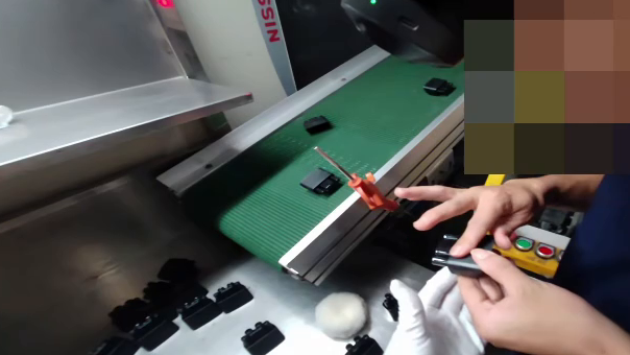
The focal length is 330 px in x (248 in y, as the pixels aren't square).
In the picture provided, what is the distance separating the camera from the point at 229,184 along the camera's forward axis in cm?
69.8

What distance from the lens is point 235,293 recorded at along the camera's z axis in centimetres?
63.5

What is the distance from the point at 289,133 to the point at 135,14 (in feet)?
1.178

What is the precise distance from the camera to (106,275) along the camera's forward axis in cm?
74.9

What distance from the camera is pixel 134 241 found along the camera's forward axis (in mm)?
829

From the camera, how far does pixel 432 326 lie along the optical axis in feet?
0.975

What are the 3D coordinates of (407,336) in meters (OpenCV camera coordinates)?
(0.079, 0.175, 0.282)

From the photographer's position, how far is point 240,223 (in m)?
0.604

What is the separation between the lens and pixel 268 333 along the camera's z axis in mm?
549

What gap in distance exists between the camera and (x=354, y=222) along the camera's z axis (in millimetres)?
519

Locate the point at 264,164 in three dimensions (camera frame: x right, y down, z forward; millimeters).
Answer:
(-95, -36, 691)

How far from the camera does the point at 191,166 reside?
72.4cm

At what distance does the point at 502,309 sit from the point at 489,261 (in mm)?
44

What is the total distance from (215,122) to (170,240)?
0.362m

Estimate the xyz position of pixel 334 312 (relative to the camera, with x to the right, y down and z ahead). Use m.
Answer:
(0.035, 0.276, 0.544)
